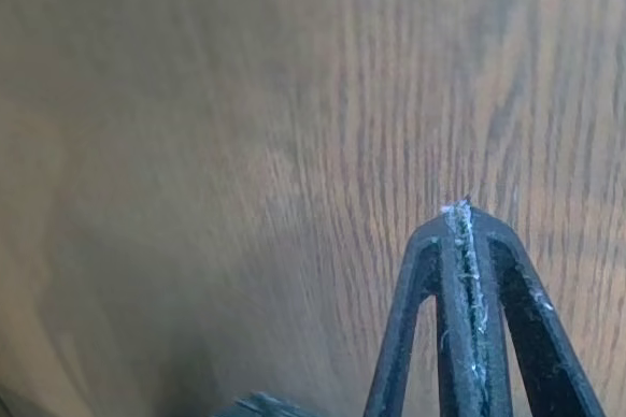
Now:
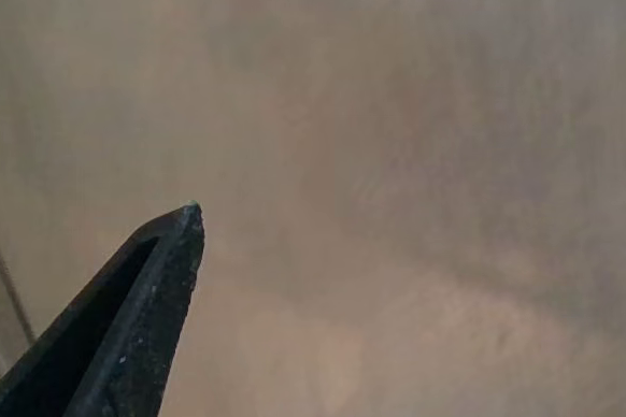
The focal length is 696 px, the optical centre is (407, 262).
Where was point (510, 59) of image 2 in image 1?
out of view
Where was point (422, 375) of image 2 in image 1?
[96, 146]
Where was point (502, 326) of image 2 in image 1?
[127, 104]
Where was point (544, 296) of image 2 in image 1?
[142, 80]
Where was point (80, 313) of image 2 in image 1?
on the gripper
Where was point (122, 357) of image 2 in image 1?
on the gripper
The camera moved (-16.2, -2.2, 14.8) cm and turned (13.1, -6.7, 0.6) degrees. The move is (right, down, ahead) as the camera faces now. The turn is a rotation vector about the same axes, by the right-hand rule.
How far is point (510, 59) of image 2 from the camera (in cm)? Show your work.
Same point in image 1: out of view, so can't triangulate
Estimated depth ≈ 24.8 cm
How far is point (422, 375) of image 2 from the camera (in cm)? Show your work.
Same point in image 1: (96, 146)
Lens distortion: small
Without the rotation = (96, 146) rotated by (-13.1, 6.7, -0.6) degrees = (192, 311)
Shift in x = 192 − 422 = -230 px
Pixels from centre = 192 − 407 = -215 px
Depth = (focal length × move right − pixels from centre × move ahead) ÷ shift = (696 × (-16.2) − (-215) × 14.8) ÷ (-230) = (-11275.2 − (-3182)) ÷ (-230) = -8093.2 ÷ (-230) = 35.2 cm
